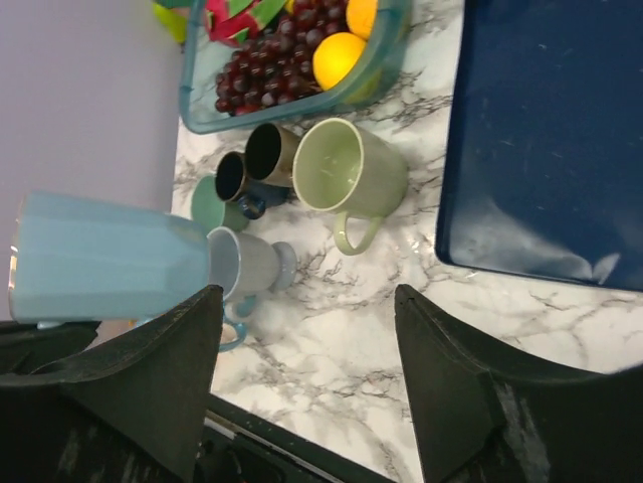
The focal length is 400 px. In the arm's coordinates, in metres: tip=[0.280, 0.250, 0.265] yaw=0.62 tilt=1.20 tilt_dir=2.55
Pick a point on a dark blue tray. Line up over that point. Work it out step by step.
Dark blue tray: pixel (541, 201)
Going straight down, the gripper lands at: (517, 305)
Error right in the picture ≈ 0.028 m
Error up in the picture ≈ 0.083 m
Picture right, in the arm's axes = (cos(yaw), sin(yaw)) = (cos(0.62), sin(0.62)) = (0.814, 0.581)
Picture up, in the arm's axes = (-sin(yaw), cos(yaw)) = (-0.581, 0.814)
Move = error right × picture right + error up × picture up = 0.028 × (0.814, 0.581) + 0.083 × (-0.581, 0.814) = (-0.025, 0.084) m
Target = tip + move = (0.280, 0.250) + (-0.025, 0.084) = (0.255, 0.334) m
Distance to move = √((-0.025)² + 0.084²) = 0.088 m
Lined up to begin with (within 0.02 m)? 0.088 ≥ 0.02, so no
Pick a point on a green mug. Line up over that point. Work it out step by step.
Green mug: pixel (365, 165)
Going straight down, the gripper lands at: (517, 305)
Error right in the picture ≈ -0.085 m
Error up in the picture ≈ 0.121 m
Picture right, in the arm's axes = (cos(yaw), sin(yaw)) = (cos(0.62), sin(0.62)) = (0.814, 0.581)
Picture up, in the arm's axes = (-sin(yaw), cos(yaw)) = (-0.581, 0.814)
Move = error right × picture right + error up × picture up = -0.085 × (0.814, 0.581) + 0.121 × (-0.581, 0.814) = (-0.139, 0.049) m
Target = tip + move = (0.280, 0.250) + (-0.139, 0.049) = (0.141, 0.299) m
Distance to move = √((-0.139)² + 0.049²) = 0.147 m
Lined up to begin with (within 0.02 m)? 0.147 ≥ 0.02, so no
